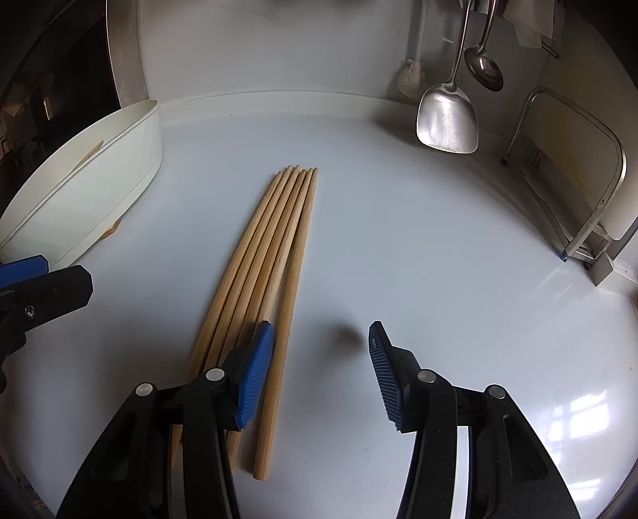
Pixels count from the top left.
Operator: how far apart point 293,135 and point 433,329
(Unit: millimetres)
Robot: Around 274 millimetres.
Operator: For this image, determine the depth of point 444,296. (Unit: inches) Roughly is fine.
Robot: Around 6 inches.
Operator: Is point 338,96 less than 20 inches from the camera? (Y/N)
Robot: Y.
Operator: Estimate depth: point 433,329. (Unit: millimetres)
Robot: Around 136 millimetres.
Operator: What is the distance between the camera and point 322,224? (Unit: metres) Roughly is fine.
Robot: Around 0.18 metres.
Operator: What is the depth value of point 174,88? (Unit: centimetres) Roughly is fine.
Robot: Around 30 centimetres.
